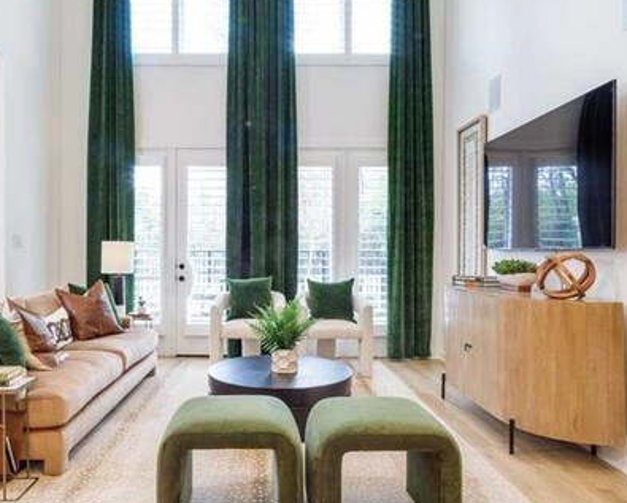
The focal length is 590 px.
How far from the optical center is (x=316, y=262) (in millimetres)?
6530

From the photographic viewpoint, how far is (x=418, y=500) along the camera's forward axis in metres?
2.86

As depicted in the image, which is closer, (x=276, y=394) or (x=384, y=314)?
(x=276, y=394)

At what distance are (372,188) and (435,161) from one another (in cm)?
75

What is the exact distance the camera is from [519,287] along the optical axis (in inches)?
154

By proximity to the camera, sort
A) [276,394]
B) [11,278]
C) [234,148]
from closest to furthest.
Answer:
1. [276,394]
2. [11,278]
3. [234,148]

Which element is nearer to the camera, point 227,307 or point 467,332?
point 467,332

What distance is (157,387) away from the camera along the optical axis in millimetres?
5019

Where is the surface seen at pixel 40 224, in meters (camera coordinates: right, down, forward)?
(-2.82, -0.28, 5.85)

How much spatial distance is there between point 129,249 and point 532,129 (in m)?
3.66

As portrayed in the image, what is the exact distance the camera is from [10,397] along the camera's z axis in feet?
9.80

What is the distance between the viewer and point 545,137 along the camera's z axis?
3.99m

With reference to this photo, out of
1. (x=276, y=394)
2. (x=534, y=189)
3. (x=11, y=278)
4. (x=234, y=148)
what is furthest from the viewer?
(x=234, y=148)

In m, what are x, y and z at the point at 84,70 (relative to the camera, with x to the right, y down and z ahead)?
(-2.55, -2.02, 6.29)

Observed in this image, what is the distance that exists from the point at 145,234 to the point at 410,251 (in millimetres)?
2902

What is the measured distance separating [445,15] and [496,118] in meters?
1.98

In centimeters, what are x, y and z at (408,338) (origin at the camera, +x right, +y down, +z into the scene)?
(100, 92, 652)

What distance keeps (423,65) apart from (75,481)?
5.33 meters

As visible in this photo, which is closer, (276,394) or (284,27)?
(276,394)

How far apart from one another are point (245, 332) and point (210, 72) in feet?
9.62

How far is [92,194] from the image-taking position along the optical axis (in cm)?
621

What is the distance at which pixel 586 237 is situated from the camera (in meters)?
3.60

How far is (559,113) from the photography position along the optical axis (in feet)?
12.5
